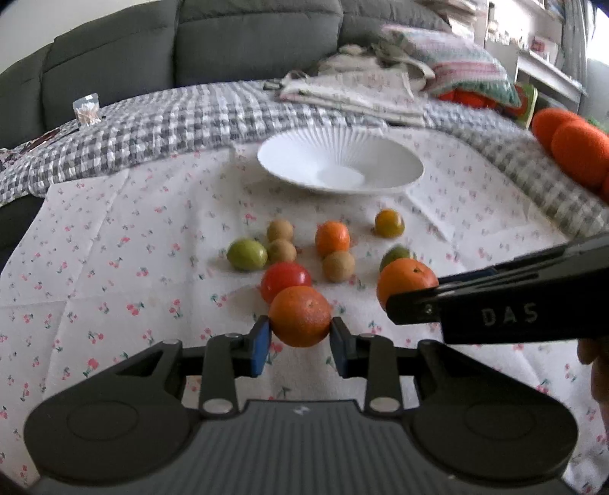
From the look of it, the surface at (290,54) is 29.8 in from the camera.
Measured in 3D, the distance from the surface at (445,83) to the surface at (290,54) is 19.7 in.
Measured from the camera, the surface at (490,357) is 6.7 in away.
